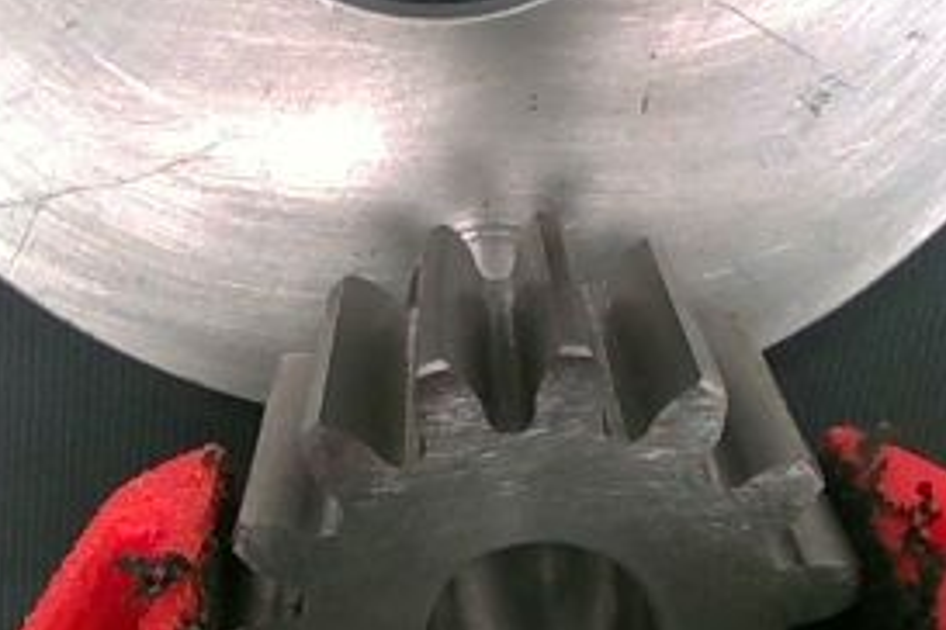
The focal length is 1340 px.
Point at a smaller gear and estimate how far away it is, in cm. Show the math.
Position in the image: (542, 538)
Edges: (241, 530), (852, 585)
Size in pixels = sqrt((852 - 241)^2 + (585 - 530)^2) = 613 px
Physical size ≈ 3.7 cm
Distance = focal length * physical size / size in pixels = 1340 * 3.7 / 613 = 8.1 cm
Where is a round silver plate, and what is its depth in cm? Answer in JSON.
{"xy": [171, 133], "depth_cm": 13.1}
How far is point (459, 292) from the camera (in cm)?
9.5
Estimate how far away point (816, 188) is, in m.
0.132
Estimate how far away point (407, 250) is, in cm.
13.4
